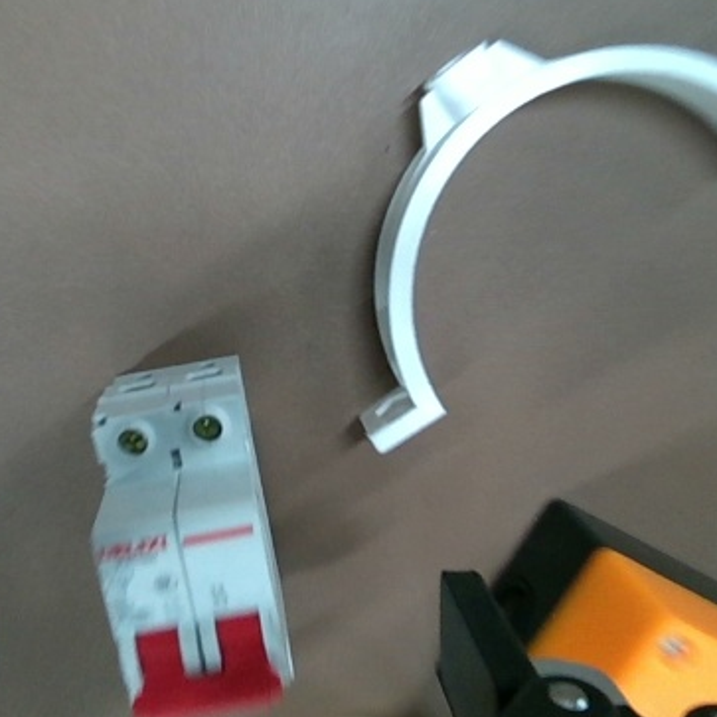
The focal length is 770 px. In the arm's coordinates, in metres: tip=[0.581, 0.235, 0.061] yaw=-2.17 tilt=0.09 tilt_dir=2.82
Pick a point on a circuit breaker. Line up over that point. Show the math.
Circuit breaker: pixel (186, 536)
Spot straight below the gripper: (214, 587)
Gap right in the picture ≈ -0.005 m
Gap up in the picture ≈ 0.013 m
Picture right, in the arm's axes = (cos(yaw), sin(yaw)) = (cos(-2.17), sin(-2.17)) = (-0.564, -0.826)
Picture up, in the arm's axes = (-sin(yaw), cos(yaw)) = (0.826, -0.564)
Move = gap right · picture right + gap up · picture up = -0.005 · (-0.564, -0.826) + 0.013 · (0.826, -0.564) = (0.014, -0.003) m
Target = tip + move = (0.581, 0.235) + (0.014, -0.003) = (0.595, 0.232) m
Distance to move = √(0.014² + (-0.003)²) = 0.014 m
Already lined up (within 0.02 m)? 0.014 < 0.02, so yes
